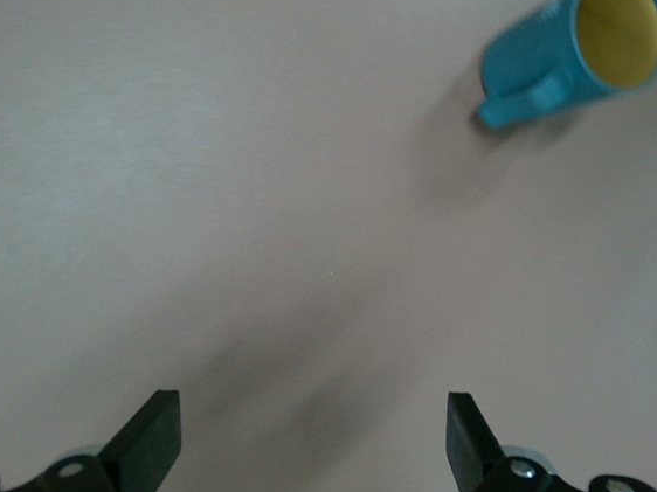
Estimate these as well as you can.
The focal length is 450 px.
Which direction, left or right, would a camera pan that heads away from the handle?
left
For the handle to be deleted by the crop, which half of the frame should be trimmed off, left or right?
right
